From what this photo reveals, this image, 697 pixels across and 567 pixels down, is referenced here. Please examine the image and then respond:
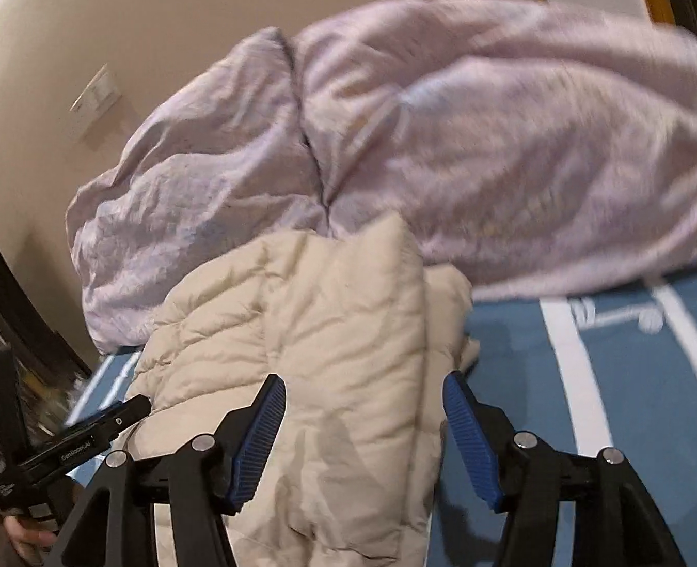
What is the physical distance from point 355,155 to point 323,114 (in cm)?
5.5

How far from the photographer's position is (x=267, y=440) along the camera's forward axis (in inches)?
3.61

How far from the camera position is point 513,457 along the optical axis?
6.3 centimetres

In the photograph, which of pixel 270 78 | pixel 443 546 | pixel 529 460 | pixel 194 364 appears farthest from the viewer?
pixel 270 78

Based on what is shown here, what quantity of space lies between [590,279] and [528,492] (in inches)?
10.87

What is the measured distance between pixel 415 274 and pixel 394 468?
0.351 ft

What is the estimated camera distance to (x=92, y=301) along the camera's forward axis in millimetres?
505

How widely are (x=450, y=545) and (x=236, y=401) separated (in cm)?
16.7

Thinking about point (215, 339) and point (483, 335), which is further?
point (483, 335)

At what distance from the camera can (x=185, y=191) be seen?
0.361 meters

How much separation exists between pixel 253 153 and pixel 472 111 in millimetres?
245

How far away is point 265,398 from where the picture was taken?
0.098 meters

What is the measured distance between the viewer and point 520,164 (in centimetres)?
22.5

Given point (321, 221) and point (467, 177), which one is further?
point (321, 221)

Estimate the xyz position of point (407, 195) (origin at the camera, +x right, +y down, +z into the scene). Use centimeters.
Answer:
(5.5, -8.3, 28.7)

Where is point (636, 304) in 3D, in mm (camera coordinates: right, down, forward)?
(277, 17, 213)

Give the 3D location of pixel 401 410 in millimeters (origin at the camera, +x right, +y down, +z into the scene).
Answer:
(25, 61, 144)

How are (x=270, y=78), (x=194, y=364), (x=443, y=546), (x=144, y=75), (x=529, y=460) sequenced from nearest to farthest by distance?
1. (x=529, y=460)
2. (x=443, y=546)
3. (x=194, y=364)
4. (x=270, y=78)
5. (x=144, y=75)

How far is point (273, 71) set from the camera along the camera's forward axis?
31.6 centimetres

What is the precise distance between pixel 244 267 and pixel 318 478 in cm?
17.6

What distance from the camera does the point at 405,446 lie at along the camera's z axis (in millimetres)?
135

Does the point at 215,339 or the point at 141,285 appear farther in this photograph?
the point at 141,285

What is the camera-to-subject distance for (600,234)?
0.724ft
